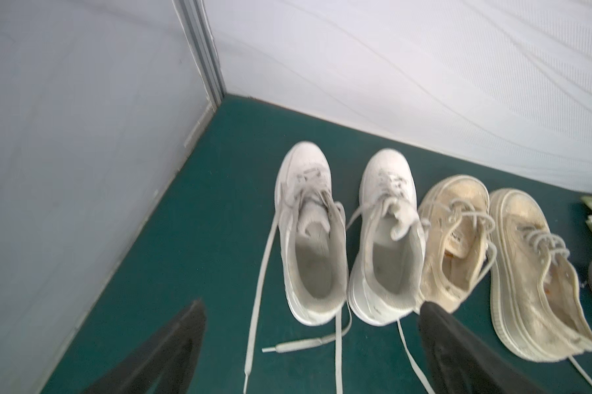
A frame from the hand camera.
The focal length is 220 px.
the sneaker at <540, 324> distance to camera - 0.27 m
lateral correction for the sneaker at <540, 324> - right
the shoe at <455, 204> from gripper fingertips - 0.33 m
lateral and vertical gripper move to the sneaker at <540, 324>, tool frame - 0.28 m right, then 0.17 m down
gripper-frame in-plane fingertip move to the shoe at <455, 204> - 0.22 m right, then 0.08 m down
